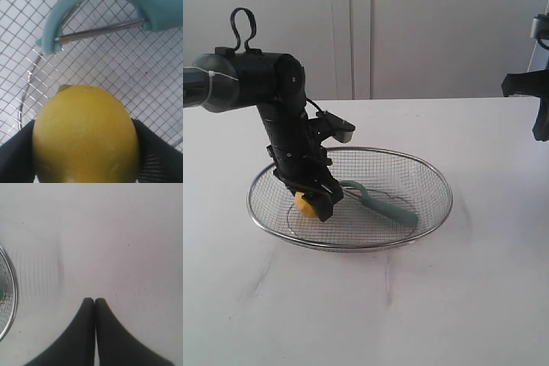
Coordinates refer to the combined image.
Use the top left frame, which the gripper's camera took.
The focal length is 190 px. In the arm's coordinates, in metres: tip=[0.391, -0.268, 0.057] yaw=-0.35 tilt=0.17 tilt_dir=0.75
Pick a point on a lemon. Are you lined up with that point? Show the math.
Lemon: at (85, 133)
Where the gripper would land: (85, 132)
Error right in the picture: about -0.003 m
Error up in the picture: about 0.018 m
Picture right, in the arm's axes = (cos(yaw), sin(yaw)) = (cos(-0.35), sin(-0.35)) = (0.939, -0.343)
Picture up, in the arm's axes = (-sin(yaw), cos(yaw)) = (0.343, 0.939)
Move = error right * picture right + error up * picture up = -0.003 * (0.939, -0.343) + 0.018 * (0.343, 0.939) = (0.003, 0.018) m
New position = tip + move = (0.391, -0.268) + (0.003, 0.018) = (0.394, -0.250) m
Distance to move = sqrt(0.003^2 + 0.018^2) = 0.018 m
Lined up (within 0.02 m)? 0.018 < 0.02, so yes
